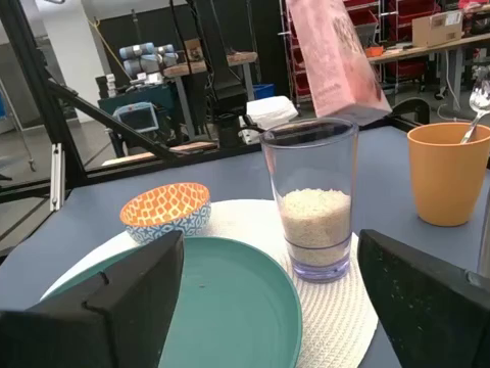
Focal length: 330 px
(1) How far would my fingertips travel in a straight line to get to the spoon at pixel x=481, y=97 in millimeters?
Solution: I estimate 370 millimeters.
